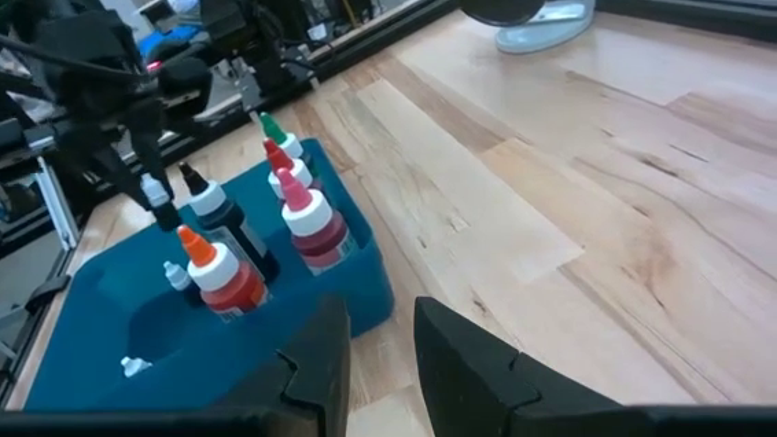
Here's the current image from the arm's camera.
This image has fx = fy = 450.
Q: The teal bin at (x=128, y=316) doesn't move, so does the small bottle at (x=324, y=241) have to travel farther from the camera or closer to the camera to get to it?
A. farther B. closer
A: A. farther
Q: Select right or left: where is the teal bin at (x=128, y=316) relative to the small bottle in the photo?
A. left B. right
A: A. left
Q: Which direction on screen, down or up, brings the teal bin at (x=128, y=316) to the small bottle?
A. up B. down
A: A. up
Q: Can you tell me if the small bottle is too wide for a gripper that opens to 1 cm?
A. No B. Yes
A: B. Yes
